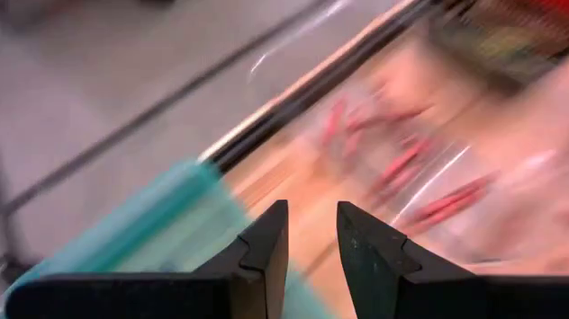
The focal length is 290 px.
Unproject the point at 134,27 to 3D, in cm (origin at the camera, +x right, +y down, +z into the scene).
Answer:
(-100.9, -89.0, 196.4)

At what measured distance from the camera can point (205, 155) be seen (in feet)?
1.062

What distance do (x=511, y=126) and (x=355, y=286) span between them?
1.049 feet

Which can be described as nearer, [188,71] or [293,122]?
[293,122]

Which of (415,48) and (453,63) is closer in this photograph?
(453,63)

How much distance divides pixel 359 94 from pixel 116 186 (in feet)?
4.371

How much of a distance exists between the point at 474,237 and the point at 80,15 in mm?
2751

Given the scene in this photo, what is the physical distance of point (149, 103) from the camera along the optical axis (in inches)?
62.37

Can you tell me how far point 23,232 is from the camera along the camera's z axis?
127.3 centimetres

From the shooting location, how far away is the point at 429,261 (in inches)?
2.48

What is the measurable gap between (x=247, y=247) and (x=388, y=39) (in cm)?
39.2

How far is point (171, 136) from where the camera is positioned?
144.9 cm

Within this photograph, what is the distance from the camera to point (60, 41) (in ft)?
6.581

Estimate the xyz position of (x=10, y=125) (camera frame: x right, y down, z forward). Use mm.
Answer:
(-1568, -195, 1668)

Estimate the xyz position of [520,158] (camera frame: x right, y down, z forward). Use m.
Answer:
(0.235, -0.001, 0.285)

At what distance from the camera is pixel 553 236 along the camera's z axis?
0.247 m

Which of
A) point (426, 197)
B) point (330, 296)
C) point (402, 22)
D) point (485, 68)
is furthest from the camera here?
point (402, 22)

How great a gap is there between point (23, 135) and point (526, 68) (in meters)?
2.145

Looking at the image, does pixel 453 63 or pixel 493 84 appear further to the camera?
pixel 453 63

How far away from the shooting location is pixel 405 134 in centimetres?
31.5

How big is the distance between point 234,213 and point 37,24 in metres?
2.773

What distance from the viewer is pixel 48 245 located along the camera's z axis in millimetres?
1219

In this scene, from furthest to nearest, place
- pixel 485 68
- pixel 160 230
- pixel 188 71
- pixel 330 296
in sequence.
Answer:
pixel 188 71
pixel 485 68
pixel 160 230
pixel 330 296
